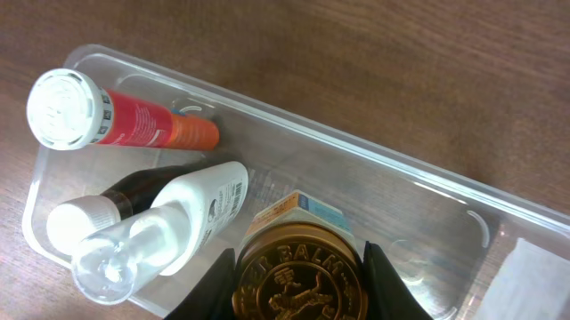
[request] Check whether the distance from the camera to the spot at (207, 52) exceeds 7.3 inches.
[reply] yes
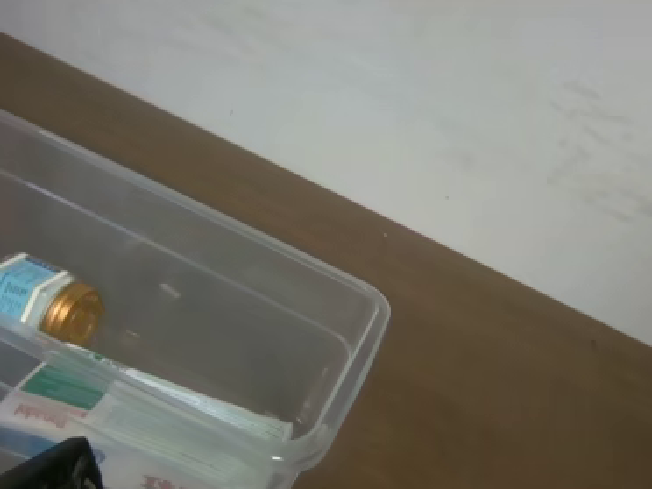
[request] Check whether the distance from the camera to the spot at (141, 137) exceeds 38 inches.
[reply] no
